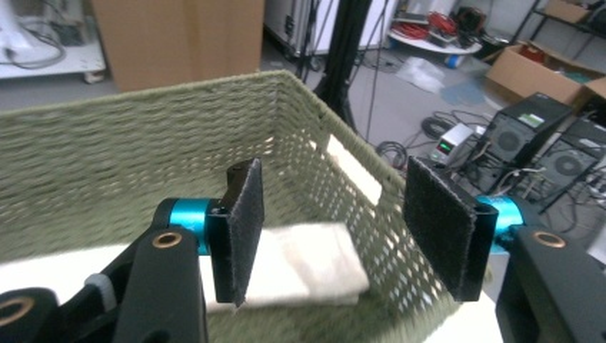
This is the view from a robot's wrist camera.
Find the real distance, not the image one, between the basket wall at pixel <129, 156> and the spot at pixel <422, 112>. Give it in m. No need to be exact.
Approximately 1.84 m.

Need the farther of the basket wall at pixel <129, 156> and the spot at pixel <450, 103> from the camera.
The spot at pixel <450, 103>.

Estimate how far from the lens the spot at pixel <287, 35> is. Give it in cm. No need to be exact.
Approximately 191 cm.

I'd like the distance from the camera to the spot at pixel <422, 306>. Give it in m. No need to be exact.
Approximately 0.23 m.

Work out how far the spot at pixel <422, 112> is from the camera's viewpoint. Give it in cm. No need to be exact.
Approximately 187 cm.

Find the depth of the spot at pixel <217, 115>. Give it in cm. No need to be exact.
Approximately 31 cm.

